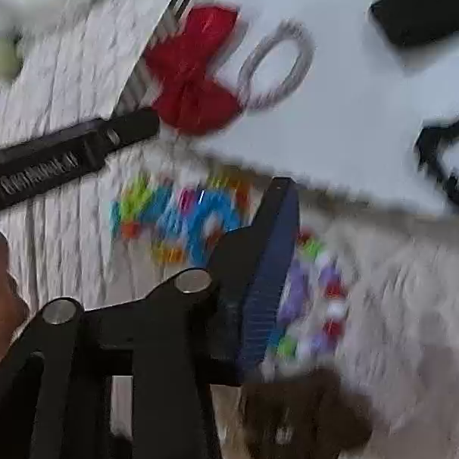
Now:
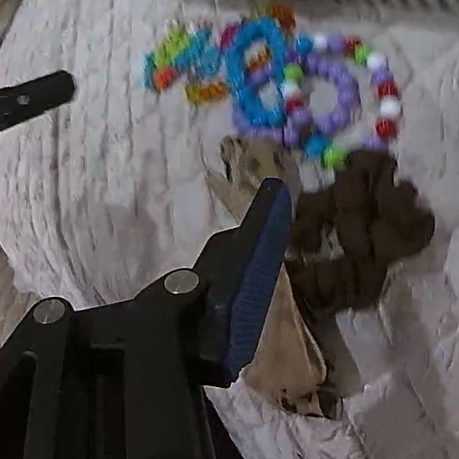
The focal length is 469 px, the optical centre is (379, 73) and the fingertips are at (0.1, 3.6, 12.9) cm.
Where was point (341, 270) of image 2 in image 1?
[294, 453]
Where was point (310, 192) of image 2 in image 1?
[266, 381]
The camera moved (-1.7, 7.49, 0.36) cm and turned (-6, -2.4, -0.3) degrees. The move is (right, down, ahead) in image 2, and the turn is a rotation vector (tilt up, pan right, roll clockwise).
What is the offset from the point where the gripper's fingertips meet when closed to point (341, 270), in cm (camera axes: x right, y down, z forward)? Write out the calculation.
In image 1: (294, 453)
Lens distortion: too large to triangulate
Estimated depth: about 17.1 cm
Right of the camera: about -1.5 cm
Down from the camera: about 7.7 cm
From the fingertips = (right, down, depth) - fingertips = (-1.5, 7.7, 17.1) - (0.1, 3.6, 12.9) = (-1.6, 4.1, 4.2) cm
If I closed now, would that point be between the fingertips? no
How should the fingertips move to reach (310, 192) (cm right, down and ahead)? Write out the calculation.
In image 1: (266, 381)
Lens distortion: too large to triangulate
Estimated depth: about 19.6 cm
Right of the camera: about -3.0 cm
Down from the camera: about 5.2 cm
From the fingertips = (right, down, depth) - fingertips = (-3.0, 5.2, 19.6) - (0.1, 3.6, 12.9) = (-3.1, 1.6, 6.7) cm
If I closed now, would that point be between the fingertips? no
